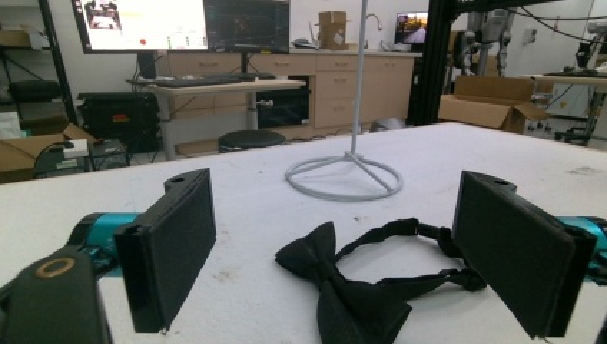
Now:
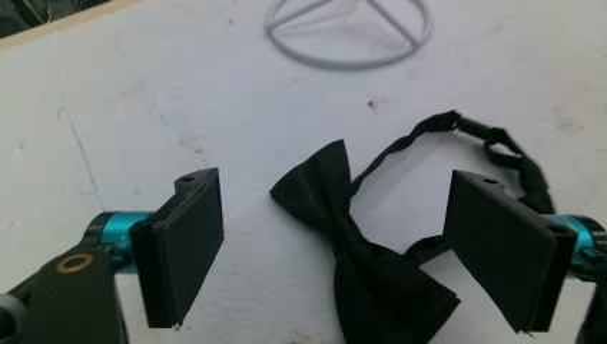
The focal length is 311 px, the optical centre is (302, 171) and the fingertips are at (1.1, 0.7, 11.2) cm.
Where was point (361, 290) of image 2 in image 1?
[337, 303]
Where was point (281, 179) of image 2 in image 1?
[284, 247]
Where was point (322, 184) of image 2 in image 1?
[315, 245]
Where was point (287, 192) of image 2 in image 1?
[287, 252]
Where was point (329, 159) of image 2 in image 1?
[322, 233]
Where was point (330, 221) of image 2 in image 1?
[318, 263]
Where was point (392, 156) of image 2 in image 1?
[370, 246]
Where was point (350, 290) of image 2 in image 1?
[329, 305]
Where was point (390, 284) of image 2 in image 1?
[359, 296]
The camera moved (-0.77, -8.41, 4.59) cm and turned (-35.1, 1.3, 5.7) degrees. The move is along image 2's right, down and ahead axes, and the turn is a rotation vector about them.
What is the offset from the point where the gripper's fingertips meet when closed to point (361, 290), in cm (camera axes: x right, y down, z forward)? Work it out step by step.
In image 1: (337, 303)
Lens distortion: small
Without the rotation = (337, 303) rotated by (35.1, -1.3, -5.7) degrees = (331, 101)
Shift in y = 101 - 290 = -189 px
Pixels from centre = 101 - 171 = -70 px
Depth = (focal length * move down - pixels from centre * move ahead) / shift = (311 * (-8.41) - (-70) * 4.59) / (-189) = (-2615.51 - (-321.3)) / (-189) = -2294.21 / (-189) = 12.1 cm
Right of the camera = (x - centre x) * depth / focal length = (361 - 302) * 12.1 / 311 = 2.3 cm
Down from the camera = (y - centre y) * depth / focal length = (290 - 171) * 12.1 / 311 = 4.6 cm
Offset = (right, down, depth) - fingertips = (2.3, 4.6, 12.1) - (1.1, 0.7, 11.2) = (1.2, 3.9, 0.9) cm
If I closed now, would that point be between the fingertips? no
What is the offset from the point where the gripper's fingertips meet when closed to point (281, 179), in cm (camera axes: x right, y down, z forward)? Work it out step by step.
In image 1: (284, 247)
Lens distortion: small
Without the rotation = (284, 247) rotated by (35.1, -1.3, -5.7) degrees = (274, 52)
Shift in y = 52 - 179 = -127 px
Pixels from centre = 52 - 171 = -119 px
Depth = (focal length * move down - pixels from centre * move ahead) / shift = (311 * (-8.41) - (-119) * 4.59) / (-127) = (-2615.51 - (-546.21)) / (-127) = -2069.3 / (-127) = 16.3 cm
Right of the camera = (x - centre x) * depth / focal length = (281 - 302) * 16.3 / 311 = -1.1 cm
Down from the camera = (y - centre y) * depth / focal length = (179 - 171) * 16.3 / 311 = 0.4 cm
Offset = (right, down, depth) - fingertips = (-1.1, 0.4, 16.3) - (1.1, 0.7, 11.2) = (-2.2, -0.3, 5.1) cm
If I closed now, would that point be between the fingertips? no
